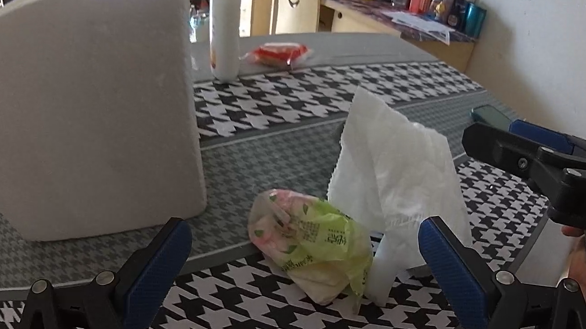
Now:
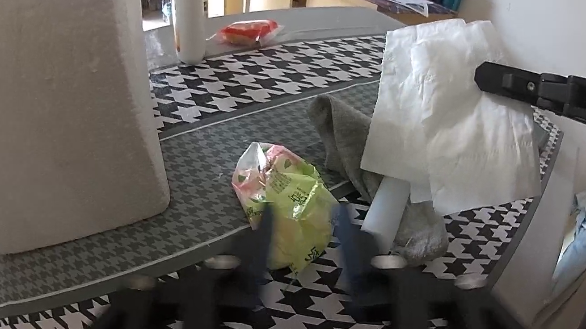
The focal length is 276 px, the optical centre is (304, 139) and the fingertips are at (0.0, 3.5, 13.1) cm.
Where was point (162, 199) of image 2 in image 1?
[201, 204]
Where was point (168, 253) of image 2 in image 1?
[203, 252]
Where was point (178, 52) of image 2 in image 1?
[213, 68]
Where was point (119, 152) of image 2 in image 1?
[169, 159]
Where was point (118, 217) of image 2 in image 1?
[157, 216]
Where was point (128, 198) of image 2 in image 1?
[169, 200]
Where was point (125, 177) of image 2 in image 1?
[171, 181]
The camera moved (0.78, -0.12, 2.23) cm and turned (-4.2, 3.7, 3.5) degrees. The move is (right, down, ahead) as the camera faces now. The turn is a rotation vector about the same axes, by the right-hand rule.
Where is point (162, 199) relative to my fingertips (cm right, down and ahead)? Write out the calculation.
Same point in image 1: (201, 204)
Lens distortion: too large to triangulate
Estimated depth ~ 15.1 cm
Right of the camera ~ -8.7 cm
Down from the camera ~ 3.7 cm
From the fingertips = (right, down, depth) - fingertips = (-8.7, 3.7, 15.1) - (0.0, 3.5, 13.1) = (-8.7, 0.2, 2.0) cm
Between the fingers? no
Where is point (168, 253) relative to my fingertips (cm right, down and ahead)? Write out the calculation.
Same point in image 1: (203, 252)
Lens distortion: too large to triangulate
Estimated depth ~ 14.0 cm
Right of the camera ~ -8.1 cm
Down from the camera ~ 6.9 cm
From the fingertips = (right, down, depth) - fingertips = (-8.1, 6.9, 14.0) - (0.0, 3.5, 13.1) = (-8.1, 3.4, 0.9) cm
Between the fingers? no
